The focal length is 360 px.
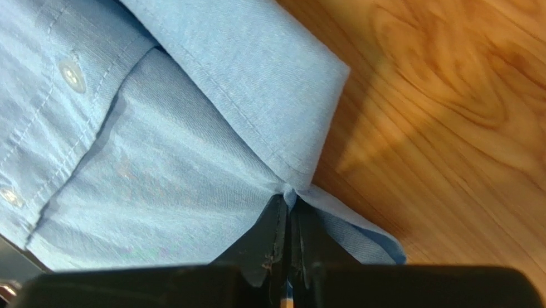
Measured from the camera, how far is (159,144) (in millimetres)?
136

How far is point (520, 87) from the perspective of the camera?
3.34 inches

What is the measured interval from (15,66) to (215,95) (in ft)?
0.271

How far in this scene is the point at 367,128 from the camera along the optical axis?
113 mm

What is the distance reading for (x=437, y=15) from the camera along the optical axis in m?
0.085

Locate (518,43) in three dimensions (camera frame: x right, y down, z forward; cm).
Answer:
(5.7, -2.6, 8.0)

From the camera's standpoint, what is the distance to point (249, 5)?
0.335 feet

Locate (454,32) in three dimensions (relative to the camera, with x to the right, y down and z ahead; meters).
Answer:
(0.044, -0.030, 0.085)

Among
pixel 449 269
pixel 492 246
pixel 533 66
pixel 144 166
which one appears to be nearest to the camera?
pixel 449 269

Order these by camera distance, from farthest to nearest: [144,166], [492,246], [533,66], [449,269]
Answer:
1. [144,166]
2. [492,246]
3. [533,66]
4. [449,269]

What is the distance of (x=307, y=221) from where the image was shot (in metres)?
0.114

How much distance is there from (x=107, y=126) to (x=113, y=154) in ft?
0.040

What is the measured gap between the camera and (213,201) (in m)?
0.140

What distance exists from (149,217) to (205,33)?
0.086m

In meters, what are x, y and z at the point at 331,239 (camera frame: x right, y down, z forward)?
(0.016, 0.023, 0.098)

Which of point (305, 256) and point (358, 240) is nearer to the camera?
point (305, 256)

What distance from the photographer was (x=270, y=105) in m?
0.112

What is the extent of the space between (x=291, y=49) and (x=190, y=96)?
41 mm

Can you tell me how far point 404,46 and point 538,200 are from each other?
0.196 feet

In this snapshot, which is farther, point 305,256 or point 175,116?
point 175,116

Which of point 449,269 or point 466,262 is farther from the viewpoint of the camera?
point 466,262

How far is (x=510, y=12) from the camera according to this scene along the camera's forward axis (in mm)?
77

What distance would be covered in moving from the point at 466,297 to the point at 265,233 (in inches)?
2.98
